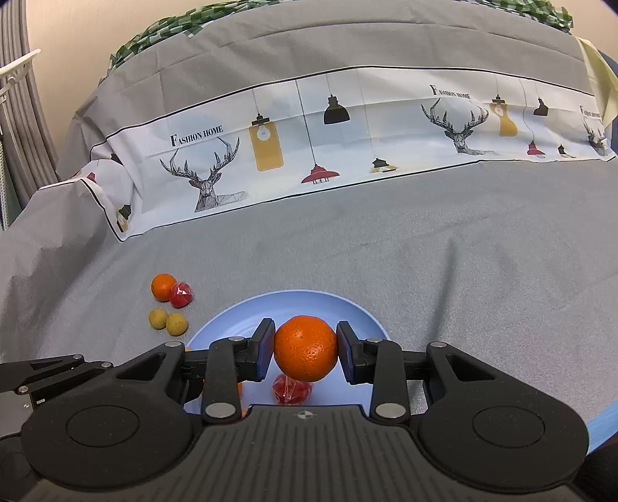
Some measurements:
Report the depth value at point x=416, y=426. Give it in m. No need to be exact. 0.05 meters
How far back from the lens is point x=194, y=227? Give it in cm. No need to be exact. 53 centimeters
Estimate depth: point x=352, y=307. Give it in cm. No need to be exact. 27 centimeters
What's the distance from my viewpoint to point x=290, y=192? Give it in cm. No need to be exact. 57 centimeters
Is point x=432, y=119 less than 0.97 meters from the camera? Yes
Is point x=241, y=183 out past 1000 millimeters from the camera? No
